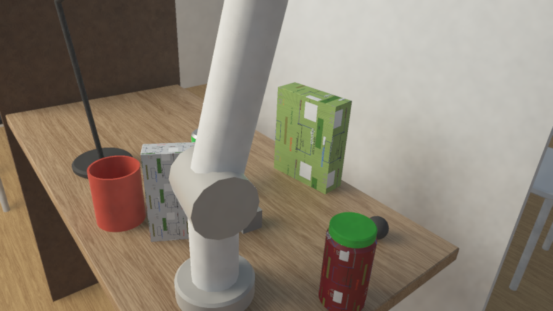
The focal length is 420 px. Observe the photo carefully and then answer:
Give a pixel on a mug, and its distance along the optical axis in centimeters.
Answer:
[117, 194], 71.3 centimeters

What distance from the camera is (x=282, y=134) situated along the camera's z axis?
924mm

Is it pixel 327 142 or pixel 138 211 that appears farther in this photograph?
pixel 327 142

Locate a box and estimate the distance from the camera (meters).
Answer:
[311,136], 0.865 meters

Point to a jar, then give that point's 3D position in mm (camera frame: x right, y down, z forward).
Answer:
(347, 261), at (94, 141, 552)

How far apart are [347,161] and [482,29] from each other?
0.525m

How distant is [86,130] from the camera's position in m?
1.116

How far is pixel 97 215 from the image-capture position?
2.432 feet

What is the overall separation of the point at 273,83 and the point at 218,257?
94.9 centimetres

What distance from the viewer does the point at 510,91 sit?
0.833 m

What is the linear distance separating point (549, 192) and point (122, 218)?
1.428 metres

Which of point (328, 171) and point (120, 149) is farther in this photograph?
point (120, 149)

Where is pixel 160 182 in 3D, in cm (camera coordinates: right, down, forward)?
(-18.8, 4.3, 67.6)

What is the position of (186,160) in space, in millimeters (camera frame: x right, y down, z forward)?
(-117, 7, 540)

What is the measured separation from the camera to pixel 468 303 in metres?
1.041

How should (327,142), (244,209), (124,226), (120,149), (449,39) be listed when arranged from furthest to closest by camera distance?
1. (120,149)
2. (449,39)
3. (327,142)
4. (124,226)
5. (244,209)

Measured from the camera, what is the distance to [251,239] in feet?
2.452

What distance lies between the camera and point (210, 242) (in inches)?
21.51

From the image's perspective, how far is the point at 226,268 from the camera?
575 mm

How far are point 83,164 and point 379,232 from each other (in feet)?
2.118
